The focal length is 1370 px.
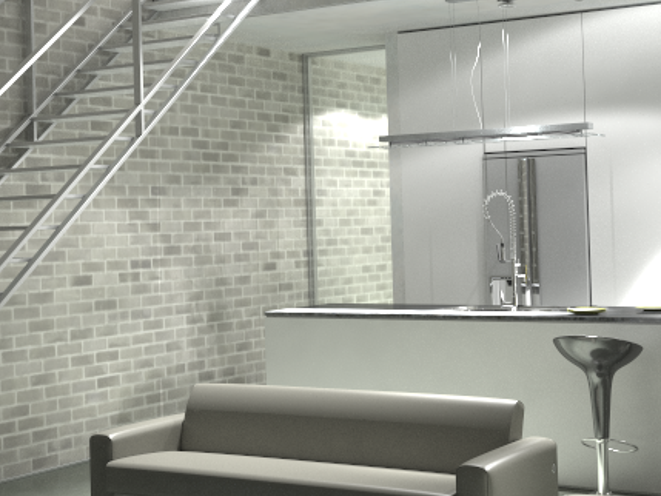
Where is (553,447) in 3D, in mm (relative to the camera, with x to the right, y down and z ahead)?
(1002, 902, 6411)

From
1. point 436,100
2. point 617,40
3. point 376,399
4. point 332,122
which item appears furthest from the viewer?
point 332,122

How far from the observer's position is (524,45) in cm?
1007

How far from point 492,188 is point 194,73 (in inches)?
104

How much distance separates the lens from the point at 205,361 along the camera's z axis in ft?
33.9

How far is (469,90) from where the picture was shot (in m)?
10.3

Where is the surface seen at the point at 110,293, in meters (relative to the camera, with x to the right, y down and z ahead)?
(-1.51, 0.31, 9.30)

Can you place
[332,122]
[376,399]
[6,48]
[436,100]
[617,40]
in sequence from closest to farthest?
[376,399] < [6,48] < [617,40] < [436,100] < [332,122]

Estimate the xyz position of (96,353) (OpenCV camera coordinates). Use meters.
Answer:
(-1.58, 0.72, 9.15)

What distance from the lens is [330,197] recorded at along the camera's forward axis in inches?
457

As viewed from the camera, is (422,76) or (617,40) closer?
(617,40)

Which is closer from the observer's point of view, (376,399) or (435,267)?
(376,399)

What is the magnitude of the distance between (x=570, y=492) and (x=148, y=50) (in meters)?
3.95

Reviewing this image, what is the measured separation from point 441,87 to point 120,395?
3331mm

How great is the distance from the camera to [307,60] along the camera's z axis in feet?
38.3

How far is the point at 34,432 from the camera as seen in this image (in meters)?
8.59

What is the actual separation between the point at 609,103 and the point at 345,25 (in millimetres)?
1948

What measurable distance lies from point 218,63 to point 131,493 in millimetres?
4761

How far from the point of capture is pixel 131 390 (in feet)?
31.2

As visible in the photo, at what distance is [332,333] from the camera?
344 inches

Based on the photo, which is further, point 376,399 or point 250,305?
point 250,305

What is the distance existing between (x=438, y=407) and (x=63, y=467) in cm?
322

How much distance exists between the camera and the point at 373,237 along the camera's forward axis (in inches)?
449
